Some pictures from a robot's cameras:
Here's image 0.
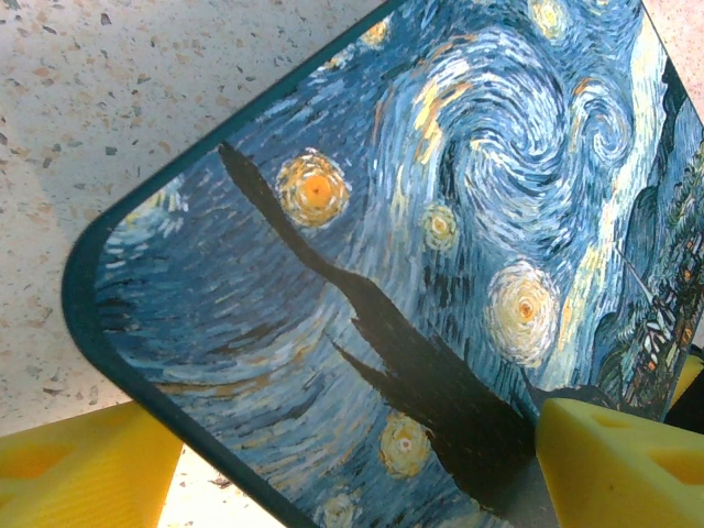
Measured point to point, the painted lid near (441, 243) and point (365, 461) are 4cm apart.
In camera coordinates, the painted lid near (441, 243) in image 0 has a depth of 8cm.
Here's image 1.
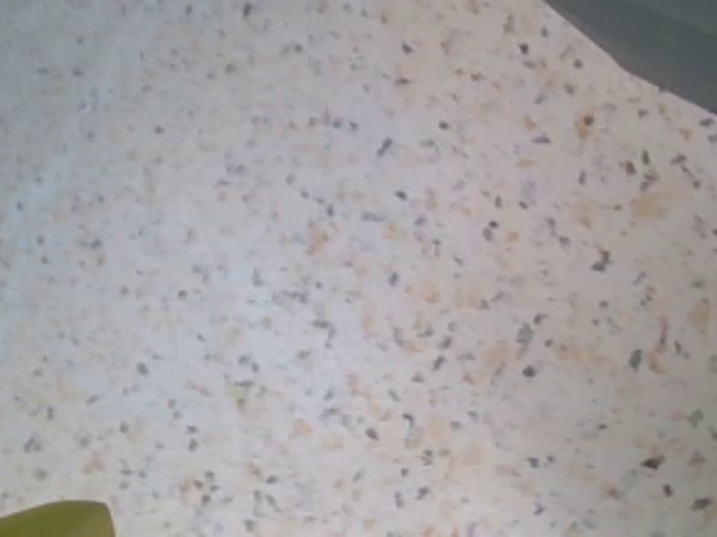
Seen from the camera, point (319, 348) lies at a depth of 19cm.
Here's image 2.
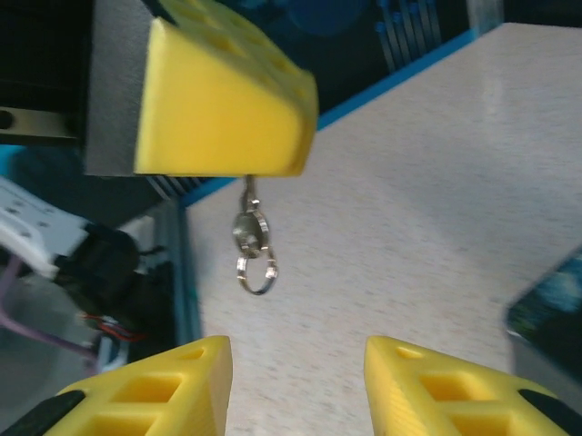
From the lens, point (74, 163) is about 65cm away.
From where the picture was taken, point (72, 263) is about 37cm away.
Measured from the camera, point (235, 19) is 11cm away.
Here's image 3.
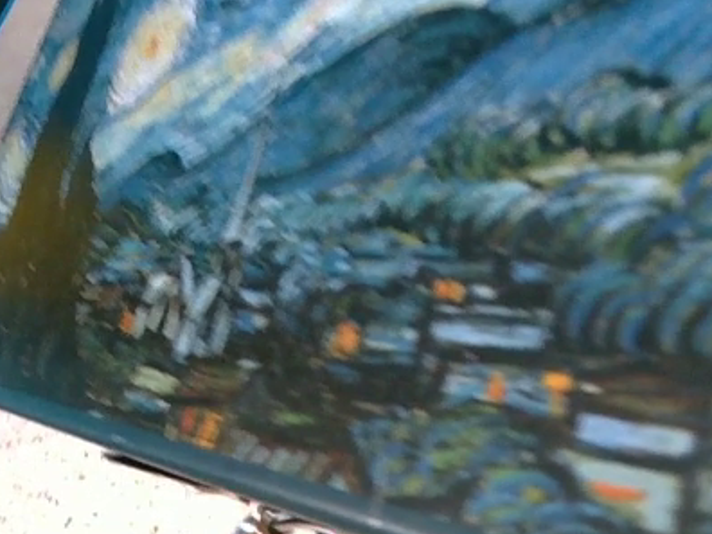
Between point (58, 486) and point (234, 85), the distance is 18cm.
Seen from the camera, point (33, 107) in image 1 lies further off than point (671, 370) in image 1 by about 18cm.
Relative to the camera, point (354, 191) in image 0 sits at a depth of 8cm.
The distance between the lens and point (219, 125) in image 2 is 8cm.
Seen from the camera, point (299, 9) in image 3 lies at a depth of 9cm.
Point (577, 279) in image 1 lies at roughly 16cm from the camera.
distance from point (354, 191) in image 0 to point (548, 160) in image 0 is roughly 5cm
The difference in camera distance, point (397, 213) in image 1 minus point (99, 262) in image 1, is -7cm.
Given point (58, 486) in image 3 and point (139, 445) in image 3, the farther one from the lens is point (58, 486) in image 3.
